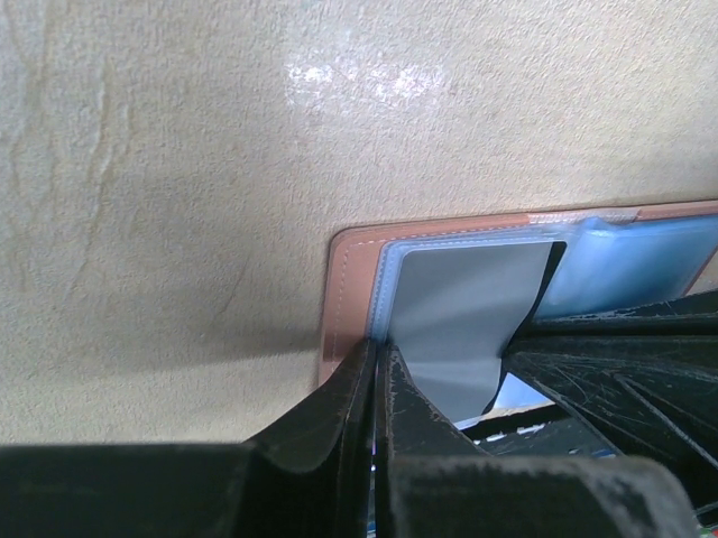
Question: Is the point at (x=255, y=112) less than 4cm from the camera? Return a boolean.
Answer: False

Question: Of the point at (x=368, y=161) and the point at (x=666, y=428), which lies nearer to the camera?
Answer: The point at (x=368, y=161) is nearer the lens.

Question: Guess how far the point at (x=565, y=247) is from the lens.
Answer: 14.9cm.

Question: Say the depth of the point at (x=549, y=168).
Answer: Approximately 12.8cm.

Question: What's the camera's distance to the point at (x=675, y=346)?
Answer: Looks like 13.6cm.

Question: At what distance from the camera does the point at (x=461, y=200) appear?
Answer: Estimated at 12.6cm.

